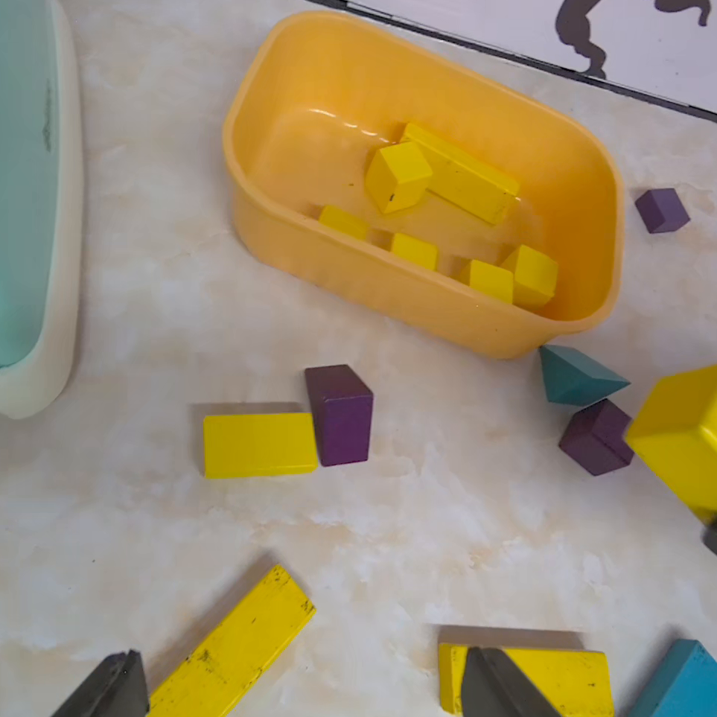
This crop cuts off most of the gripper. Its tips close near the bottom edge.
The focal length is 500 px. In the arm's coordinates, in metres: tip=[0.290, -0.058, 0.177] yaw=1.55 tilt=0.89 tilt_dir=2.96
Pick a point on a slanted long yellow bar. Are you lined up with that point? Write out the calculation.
Slanted long yellow bar: pixel (229, 668)
Where the gripper would land if lowered straight down: (237, 650)
Offset right in the image ≈ -0.004 m
Offset up in the image ≈ -0.007 m
Image right, in the arm's axes = (cos(yaw), sin(yaw)) = (cos(1.55), sin(1.55)) = (0.021, 1.000)
Image up, in the arm's axes = (-sin(yaw), cos(yaw)) = (-1.000, 0.021)
Move = offset right * image right + offset up * image up = -0.004 * (0.021, 1.000) + (-0.007) * (-1.000, 0.021) = (0.007, -0.004) m
Target = tip + move = (0.290, -0.058) + (0.007, -0.004) = (0.297, -0.062) m
Length of the move = sqrt(0.007^2 + (-0.004)^2) = 0.008 m
Lined up (within 0.02 m)? 0.008 < 0.02, so yes
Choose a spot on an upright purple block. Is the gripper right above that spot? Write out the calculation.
Upright purple block: pixel (339, 416)
Where the gripper would land if lowered straight down: (237, 650)
Offset right in the image ≈ 0.050 m
Offset up in the image ≈ 0.109 m
Image right, in the arm's axes = (cos(yaw), sin(yaw)) = (cos(1.55), sin(1.55)) = (0.021, 1.000)
Image up, in the arm's axes = (-sin(yaw), cos(yaw)) = (-1.000, 0.021)
Move = offset right * image right + offset up * image up = 0.050 * (0.021, 1.000) + 0.109 * (-1.000, 0.021) = (-0.108, 0.052) m
Target = tip + move = (0.290, -0.058) + (-0.108, 0.052) = (0.182, -0.006) m
Length of the move = sqrt((-0.108)^2 + 0.052^2) = 0.120 m
Lined up (within 0.02 m)? 0.120 >= 0.02, so no
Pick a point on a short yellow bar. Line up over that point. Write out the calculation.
Short yellow bar: pixel (259, 444)
Where the gripper would land if lowered straight down: (237, 650)
Offset right in the image ≈ 0.007 m
Offset up in the image ≈ 0.093 m
Image right, in the arm's axes = (cos(yaw), sin(yaw)) = (cos(1.55), sin(1.55)) = (0.021, 1.000)
Image up, in the arm's axes = (-sin(yaw), cos(yaw)) = (-1.000, 0.021)
Move = offset right * image right + offset up * image up = 0.007 * (0.021, 1.000) + 0.093 * (-1.000, 0.021) = (-0.093, 0.009) m
Target = tip + move = (0.290, -0.058) + (-0.093, 0.009) = (0.197, -0.049) m
Length of the move = sqrt((-0.093)^2 + 0.009^2) = 0.093 m
Lined up to begin with (within 0.02 m)? 0.093 >= 0.02, so no
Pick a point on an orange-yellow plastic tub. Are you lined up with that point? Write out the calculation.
Orange-yellow plastic tub: pixel (393, 305)
Where the gripper would land if lowered straight down: (237, 650)
Offset right in the image ≈ 0.085 m
Offset up in the image ≈ 0.178 m
Image right, in the arm's axes = (cos(yaw), sin(yaw)) = (cos(1.55), sin(1.55)) = (0.021, 1.000)
Image up, in the arm's axes = (-sin(yaw), cos(yaw)) = (-1.000, 0.021)
Move = offset right * image right + offset up * image up = 0.085 * (0.021, 1.000) + 0.178 * (-1.000, 0.021) = (-0.176, 0.089) m
Target = tip + move = (0.290, -0.058) + (-0.176, 0.089) = (0.114, 0.031) m
Length of the move = sqrt((-0.176)^2 + 0.089^2) = 0.197 m
Lined up (within 0.02 m)? 0.197 >= 0.02, so no
